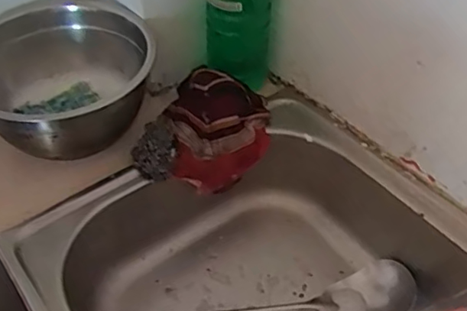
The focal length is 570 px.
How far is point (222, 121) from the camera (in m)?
0.639
